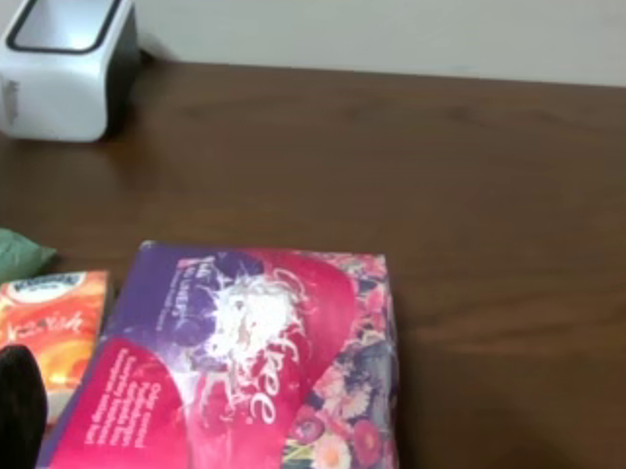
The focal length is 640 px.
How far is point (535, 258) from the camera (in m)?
0.384
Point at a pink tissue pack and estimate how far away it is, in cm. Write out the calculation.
Position in the image: (225, 421)
Edge pixels: (85, 380), (396, 380)
Size in pixels = 396 - 85 = 311 px
Physical size ≈ 11.2 cm
Depth = focal length * physical size / size in pixels = 640 * 11.2 / 311 = 23.0 cm
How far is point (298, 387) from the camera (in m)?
0.223
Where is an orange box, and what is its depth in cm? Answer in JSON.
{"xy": [47, 305], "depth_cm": 28.9}
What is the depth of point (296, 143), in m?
0.485
